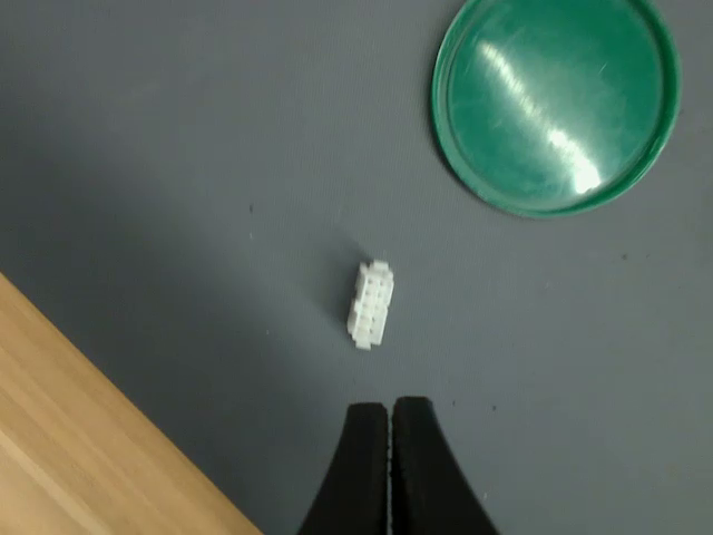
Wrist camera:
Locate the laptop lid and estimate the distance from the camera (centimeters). I can't see the laptop lid here.
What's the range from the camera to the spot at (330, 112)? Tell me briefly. Close to 23.7 cm.
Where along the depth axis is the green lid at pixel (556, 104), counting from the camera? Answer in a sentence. I'd estimate 23.7 cm.
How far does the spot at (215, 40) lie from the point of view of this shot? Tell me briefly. 23.3 cm.
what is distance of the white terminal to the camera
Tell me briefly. Around 22.9 cm.
